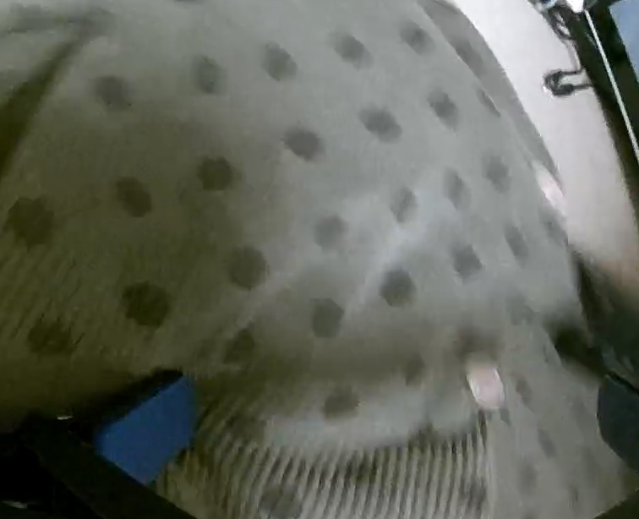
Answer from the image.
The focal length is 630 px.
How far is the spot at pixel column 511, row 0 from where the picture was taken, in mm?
It's roughly 389 millimeters from the lens.
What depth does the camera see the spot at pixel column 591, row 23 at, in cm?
Roughly 43.5 centimeters.
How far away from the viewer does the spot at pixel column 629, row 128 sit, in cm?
The camera is 40.7 centimeters from the spot at pixel column 629, row 128.
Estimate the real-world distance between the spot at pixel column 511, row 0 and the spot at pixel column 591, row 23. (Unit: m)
They're about 0.093 meters apart.
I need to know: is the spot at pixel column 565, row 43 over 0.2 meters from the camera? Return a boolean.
true
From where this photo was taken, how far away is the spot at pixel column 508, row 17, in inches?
The depth is 14.7 inches.
